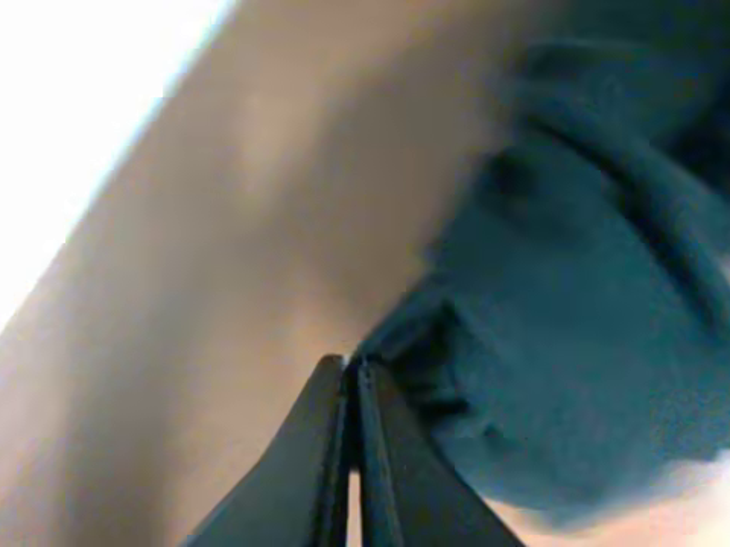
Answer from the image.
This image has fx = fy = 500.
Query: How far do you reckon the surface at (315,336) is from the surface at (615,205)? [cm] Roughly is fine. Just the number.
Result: 22
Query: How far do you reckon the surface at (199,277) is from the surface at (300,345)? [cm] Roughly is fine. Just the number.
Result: 12
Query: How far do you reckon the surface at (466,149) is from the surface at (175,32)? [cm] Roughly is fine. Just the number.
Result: 26
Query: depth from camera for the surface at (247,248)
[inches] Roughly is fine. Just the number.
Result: 16
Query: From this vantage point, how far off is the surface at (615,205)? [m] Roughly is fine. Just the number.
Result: 0.31
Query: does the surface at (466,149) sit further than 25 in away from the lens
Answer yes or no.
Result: no
